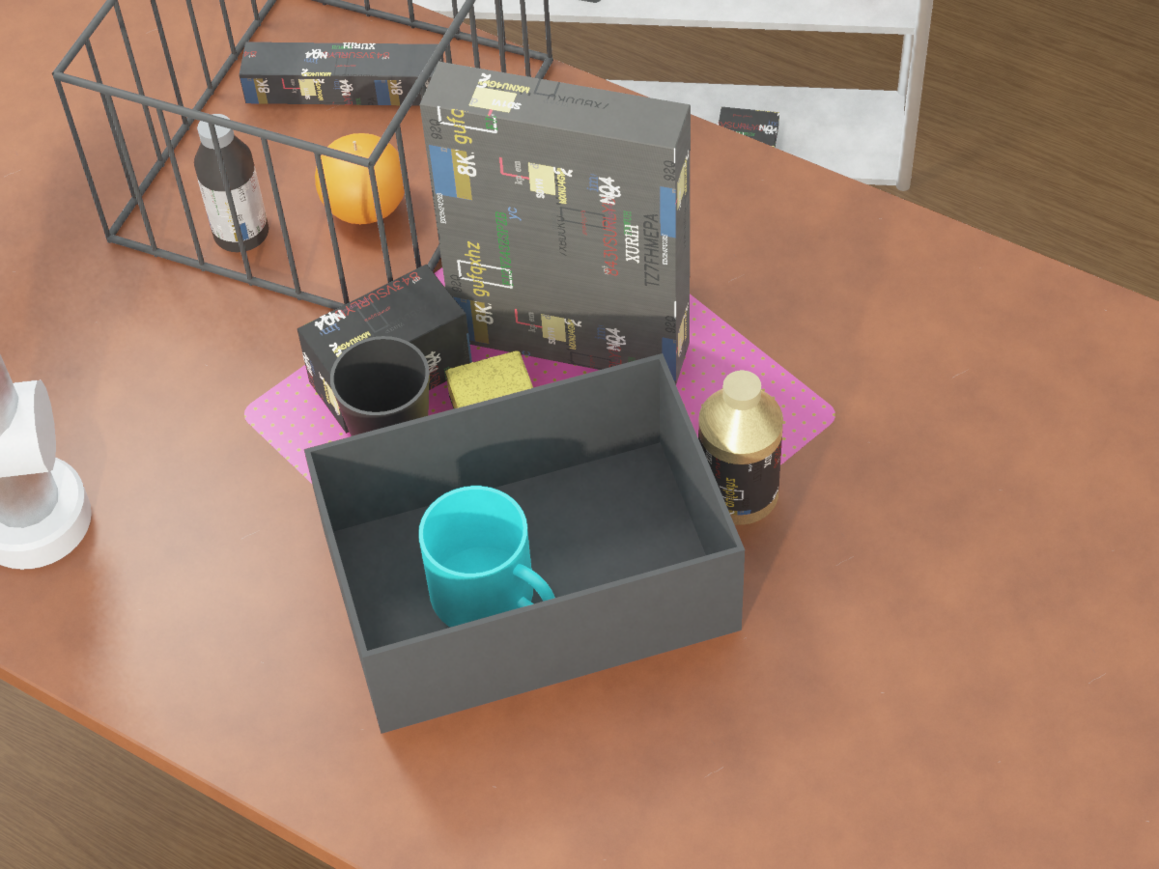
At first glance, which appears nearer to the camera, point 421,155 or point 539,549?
point 539,549

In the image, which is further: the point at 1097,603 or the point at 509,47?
the point at 509,47

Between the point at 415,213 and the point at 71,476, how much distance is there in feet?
1.370

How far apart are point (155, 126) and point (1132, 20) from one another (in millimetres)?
1905

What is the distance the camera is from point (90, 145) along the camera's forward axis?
6.851ft

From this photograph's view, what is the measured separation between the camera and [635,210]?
1.718 metres

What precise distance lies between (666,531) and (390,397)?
0.262m

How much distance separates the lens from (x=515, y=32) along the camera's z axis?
3.490 m

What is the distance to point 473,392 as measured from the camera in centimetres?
184.8

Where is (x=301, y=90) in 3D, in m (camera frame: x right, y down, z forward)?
(-0.268, -0.333, 2.092)

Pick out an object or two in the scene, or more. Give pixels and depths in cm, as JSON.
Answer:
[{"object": "box", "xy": [332, 72], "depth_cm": 207.5}, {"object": "mug", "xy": [476, 546], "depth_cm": 179.2}]

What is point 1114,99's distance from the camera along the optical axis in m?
3.351

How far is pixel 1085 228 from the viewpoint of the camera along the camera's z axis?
3202mm

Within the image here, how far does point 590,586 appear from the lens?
5.810 ft

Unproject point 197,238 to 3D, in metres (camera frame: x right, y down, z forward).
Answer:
(-0.345, -0.177, 1.955)

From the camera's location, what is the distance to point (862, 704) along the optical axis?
1.701 metres

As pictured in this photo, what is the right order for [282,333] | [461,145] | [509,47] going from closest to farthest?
[461,145] → [282,333] → [509,47]

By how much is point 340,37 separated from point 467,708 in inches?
30.54
